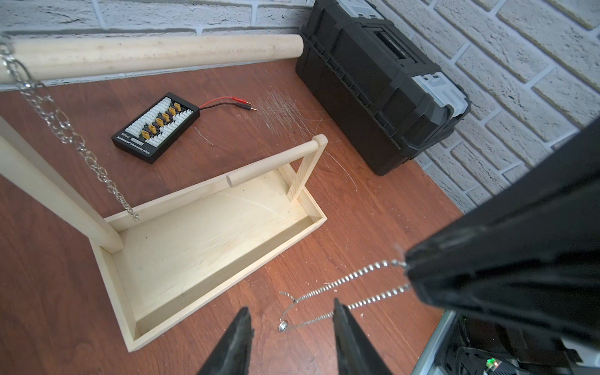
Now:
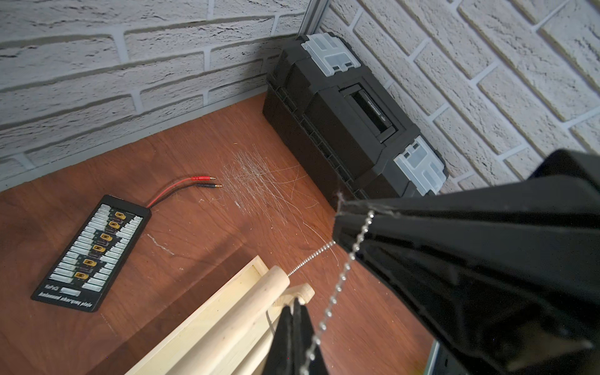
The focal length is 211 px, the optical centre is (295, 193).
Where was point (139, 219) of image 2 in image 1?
[190, 112]
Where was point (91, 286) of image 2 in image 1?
[151, 142]
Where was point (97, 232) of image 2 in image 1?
[159, 113]
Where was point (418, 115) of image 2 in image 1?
[440, 61]
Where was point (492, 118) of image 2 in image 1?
[515, 45]
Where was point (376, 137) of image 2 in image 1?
[394, 59]
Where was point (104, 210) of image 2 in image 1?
[166, 100]
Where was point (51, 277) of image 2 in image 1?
[125, 129]
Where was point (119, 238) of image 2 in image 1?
[174, 120]
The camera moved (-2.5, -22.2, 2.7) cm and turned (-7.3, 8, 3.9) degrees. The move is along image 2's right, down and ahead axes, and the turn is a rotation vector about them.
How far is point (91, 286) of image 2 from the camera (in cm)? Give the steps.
Match in image 1: (151, 142)
Lens distortion: small, but non-square pixels can throw off triangulation
Depth by eye ≈ 28.2 cm
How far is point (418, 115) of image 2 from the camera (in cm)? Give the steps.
Match in image 1: (440, 61)
Lens distortion: small, but non-square pixels can throw off triangulation
Depth by eye ≈ 48.7 cm
